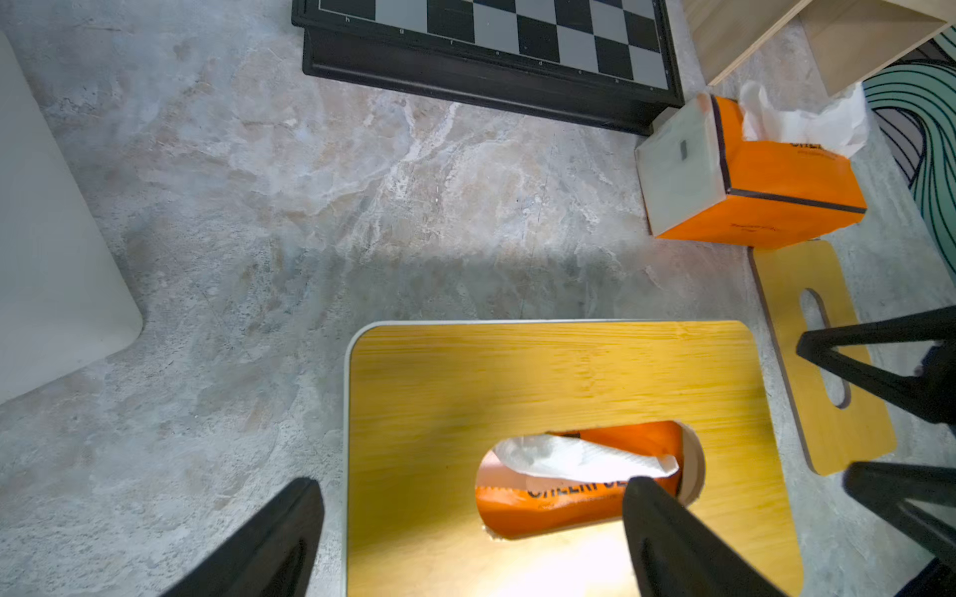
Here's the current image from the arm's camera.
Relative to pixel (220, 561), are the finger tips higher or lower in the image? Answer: Higher
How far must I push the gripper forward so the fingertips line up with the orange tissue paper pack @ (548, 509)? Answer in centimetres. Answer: 3 cm
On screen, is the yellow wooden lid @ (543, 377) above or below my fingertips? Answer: Above
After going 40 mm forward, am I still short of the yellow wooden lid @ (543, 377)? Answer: Yes
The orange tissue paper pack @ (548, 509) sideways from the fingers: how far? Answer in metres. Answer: Right 0.03 m
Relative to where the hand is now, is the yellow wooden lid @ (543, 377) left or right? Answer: Right
